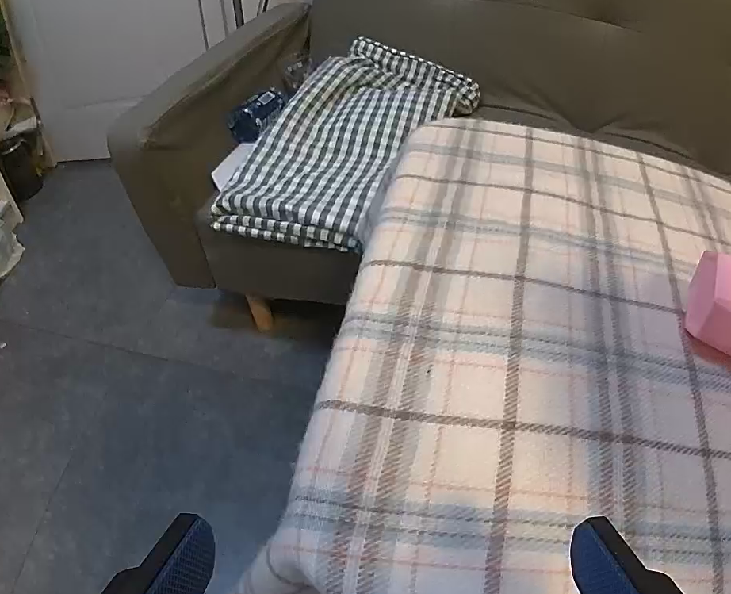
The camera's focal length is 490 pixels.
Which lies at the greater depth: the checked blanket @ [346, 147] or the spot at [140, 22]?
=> spot at [140, 22]
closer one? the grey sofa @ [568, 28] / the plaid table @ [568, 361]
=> plaid table
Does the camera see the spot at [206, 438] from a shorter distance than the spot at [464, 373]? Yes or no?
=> no
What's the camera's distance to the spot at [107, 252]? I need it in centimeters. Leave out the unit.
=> 113.2
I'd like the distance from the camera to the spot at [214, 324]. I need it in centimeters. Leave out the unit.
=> 92.1
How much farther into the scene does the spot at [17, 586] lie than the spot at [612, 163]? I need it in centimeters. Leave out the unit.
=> 19.6
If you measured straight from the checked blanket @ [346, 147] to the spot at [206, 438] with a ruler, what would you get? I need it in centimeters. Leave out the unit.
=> 51.1
